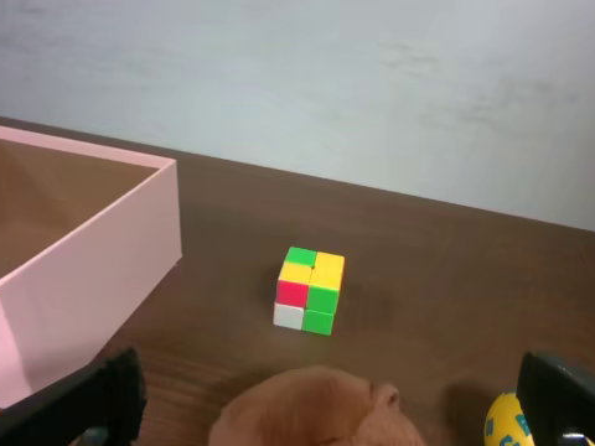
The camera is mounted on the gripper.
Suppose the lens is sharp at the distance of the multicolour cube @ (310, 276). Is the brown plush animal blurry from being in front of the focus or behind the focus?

In front of the focus.

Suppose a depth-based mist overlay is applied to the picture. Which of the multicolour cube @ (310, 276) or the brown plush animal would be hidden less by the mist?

The brown plush animal.

